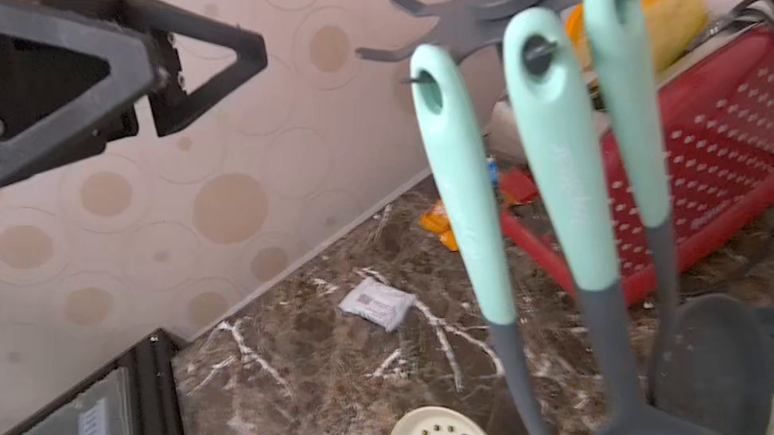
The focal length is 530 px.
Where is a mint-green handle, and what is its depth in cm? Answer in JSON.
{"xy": [576, 216], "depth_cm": 17.7}
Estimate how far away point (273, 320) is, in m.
0.710
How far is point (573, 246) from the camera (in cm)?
18.6
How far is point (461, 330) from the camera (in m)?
0.586
